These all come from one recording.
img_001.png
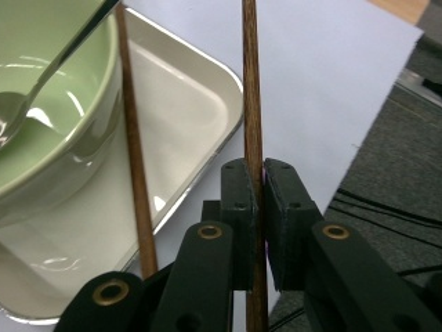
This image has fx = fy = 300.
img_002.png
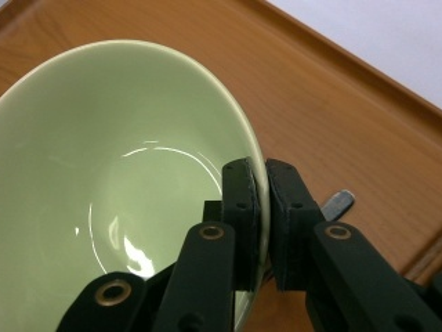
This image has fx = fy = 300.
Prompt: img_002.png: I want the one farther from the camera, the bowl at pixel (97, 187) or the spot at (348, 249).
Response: The bowl at pixel (97, 187)

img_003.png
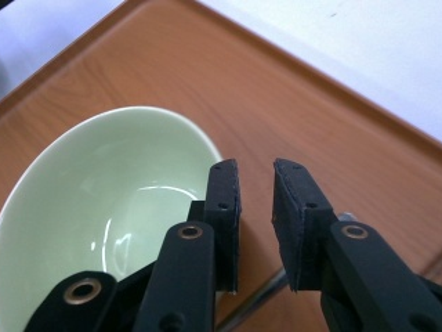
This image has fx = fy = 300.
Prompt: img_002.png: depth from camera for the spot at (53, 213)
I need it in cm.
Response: Around 15.7 cm

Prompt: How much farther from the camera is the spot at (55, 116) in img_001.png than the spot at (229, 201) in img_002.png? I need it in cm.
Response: 7.4 cm

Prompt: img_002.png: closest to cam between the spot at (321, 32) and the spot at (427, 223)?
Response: The spot at (427, 223)

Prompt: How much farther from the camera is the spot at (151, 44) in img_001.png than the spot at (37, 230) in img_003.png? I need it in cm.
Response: 3.0 cm

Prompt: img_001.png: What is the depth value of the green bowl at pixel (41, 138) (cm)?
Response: Around 14.9 cm

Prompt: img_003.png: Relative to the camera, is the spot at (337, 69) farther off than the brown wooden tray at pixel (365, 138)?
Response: Yes

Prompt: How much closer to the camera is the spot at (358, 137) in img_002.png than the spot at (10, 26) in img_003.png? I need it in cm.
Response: 21.9 cm

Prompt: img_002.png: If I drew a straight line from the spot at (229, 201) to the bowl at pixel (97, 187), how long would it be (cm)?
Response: Around 11.7 cm

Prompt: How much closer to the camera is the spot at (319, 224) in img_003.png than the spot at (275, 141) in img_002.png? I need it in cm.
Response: 9.5 cm

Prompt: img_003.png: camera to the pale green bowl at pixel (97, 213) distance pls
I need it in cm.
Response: Around 18.3 cm

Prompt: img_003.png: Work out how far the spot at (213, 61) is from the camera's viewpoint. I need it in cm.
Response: Around 24.6 cm

